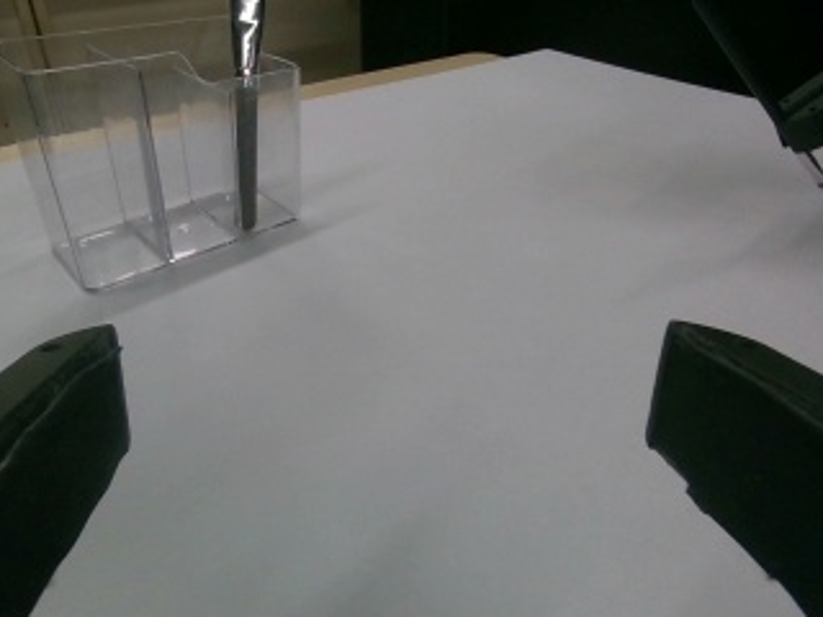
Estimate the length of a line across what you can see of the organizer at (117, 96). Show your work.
Actual span ≈ 13.2 cm
Opposite edges: (29, 171), (297, 82)
Apparent span = √((297 − 29)² + (171 − 82)²) = 282 px
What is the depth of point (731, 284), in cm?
28.5
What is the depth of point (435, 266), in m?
0.29
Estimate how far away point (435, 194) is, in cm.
36.1
